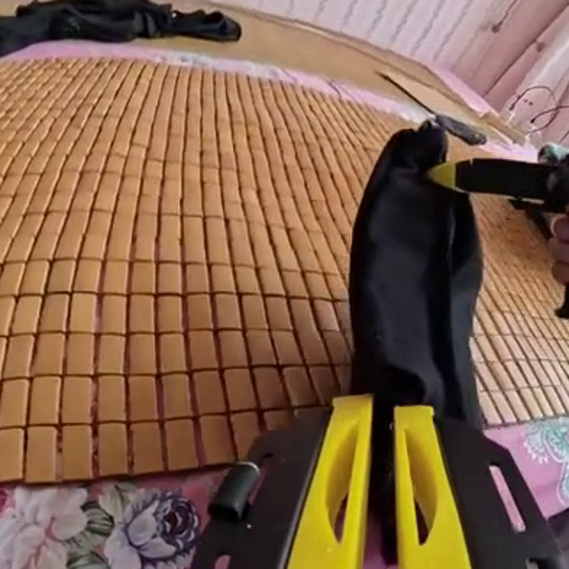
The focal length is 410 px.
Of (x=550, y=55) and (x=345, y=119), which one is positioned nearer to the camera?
(x=345, y=119)

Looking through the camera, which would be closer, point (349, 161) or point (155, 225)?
point (155, 225)

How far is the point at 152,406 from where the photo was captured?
0.312m

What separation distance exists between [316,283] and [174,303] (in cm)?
16.1

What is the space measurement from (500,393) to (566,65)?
237.1 centimetres

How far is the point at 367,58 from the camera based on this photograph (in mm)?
1577

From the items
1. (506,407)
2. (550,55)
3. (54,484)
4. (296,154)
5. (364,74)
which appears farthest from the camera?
(550,55)

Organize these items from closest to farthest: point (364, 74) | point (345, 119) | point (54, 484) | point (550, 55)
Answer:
point (54, 484), point (345, 119), point (364, 74), point (550, 55)

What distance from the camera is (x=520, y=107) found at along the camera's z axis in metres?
1.996

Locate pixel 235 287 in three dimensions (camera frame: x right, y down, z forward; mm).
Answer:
(-51, 2, 432)

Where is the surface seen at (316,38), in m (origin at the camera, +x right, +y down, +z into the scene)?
(0.072, -1.022, 1.583)

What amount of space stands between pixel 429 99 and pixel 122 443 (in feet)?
4.895

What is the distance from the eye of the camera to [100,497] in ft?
0.825

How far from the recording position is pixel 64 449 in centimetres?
26.7

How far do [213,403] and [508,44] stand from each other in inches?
104.01

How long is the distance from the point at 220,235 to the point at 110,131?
0.970 ft

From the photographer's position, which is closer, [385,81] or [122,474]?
[122,474]

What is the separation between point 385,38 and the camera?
1.995 meters

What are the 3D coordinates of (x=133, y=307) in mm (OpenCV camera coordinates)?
(-140, 16, 378)

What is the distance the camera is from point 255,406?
0.333 m

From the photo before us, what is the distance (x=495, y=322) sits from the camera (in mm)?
517

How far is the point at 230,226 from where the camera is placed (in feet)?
1.655

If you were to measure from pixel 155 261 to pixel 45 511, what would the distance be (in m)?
0.262
